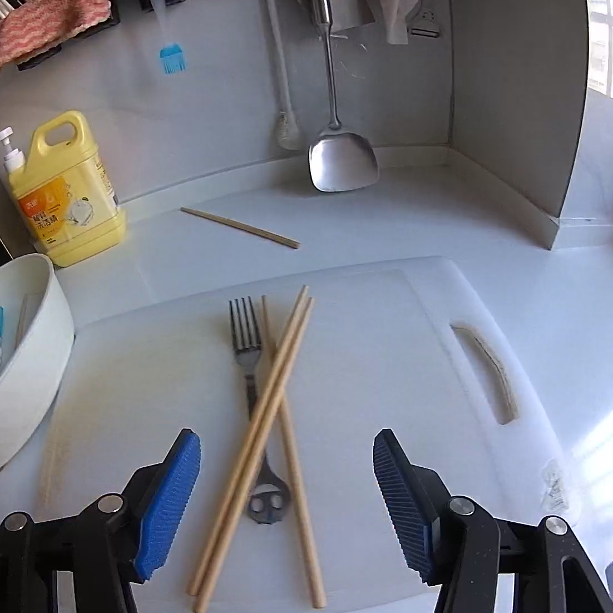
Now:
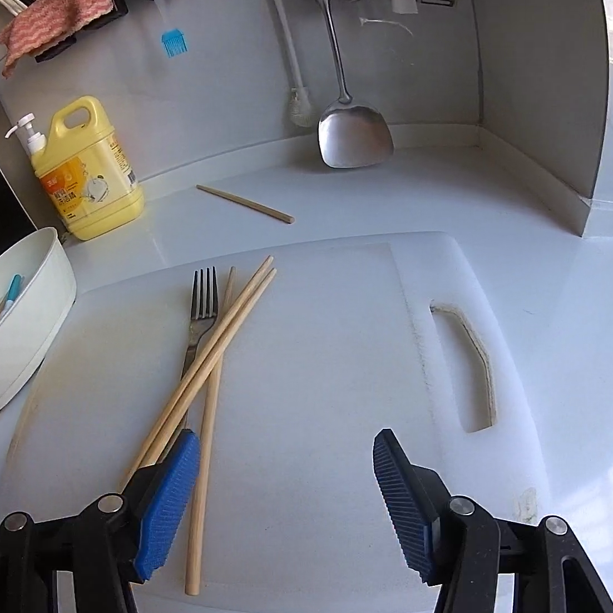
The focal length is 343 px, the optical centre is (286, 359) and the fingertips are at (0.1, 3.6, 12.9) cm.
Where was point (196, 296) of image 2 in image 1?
[235, 327]
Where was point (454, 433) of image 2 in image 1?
[492, 426]
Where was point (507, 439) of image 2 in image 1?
[529, 428]
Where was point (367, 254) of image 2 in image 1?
[387, 280]
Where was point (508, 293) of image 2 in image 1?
[502, 307]
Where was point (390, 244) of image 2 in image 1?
[403, 270]
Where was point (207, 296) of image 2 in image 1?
[247, 327]
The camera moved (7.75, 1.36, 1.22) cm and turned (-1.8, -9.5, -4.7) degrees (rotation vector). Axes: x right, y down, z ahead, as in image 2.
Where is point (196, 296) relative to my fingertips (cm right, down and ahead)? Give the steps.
Same point in image 1: (235, 327)
Lens distortion: small
Without the rotation = (235, 327) rotated by (1.8, 9.5, 4.7) degrees = (295, 315)
Disparity in x = 295 - 196 = 99 px
Pixels from centre = 295 - 286 = 9 px
Depth = (focal length * move right - pixels from centre * move ahead) / disparity = (343 * 7.75 - 9 * 1.22) / 99 = (2658.25 - 10.98) / 99 = 2647.27 / 99 = 26.7 cm
Right of the camera ≈ -7.3 cm
Down from the camera ≈ -5.1 cm
From the fingertips = (right, down, depth) - fingertips = (-7.3, -5.1, 26.7) - (0.1, 3.6, 12.9) = (-7.4, -8.7, 13.8) cm
Between the fingers? no
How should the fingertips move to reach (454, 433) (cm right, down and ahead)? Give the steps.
Same point in image 1: (492, 426)
Lens distortion: too large to triangulate
Estimated depth ≈ 16.1 cm
Right of the camera ≈ 8.7 cm
Down from the camera ≈ 3.9 cm
From the fingertips = (right, down, depth) - fingertips = (8.7, 3.9, 16.1) - (0.1, 3.6, 12.9) = (8.6, 0.3, 3.2) cm
Between the fingers? no
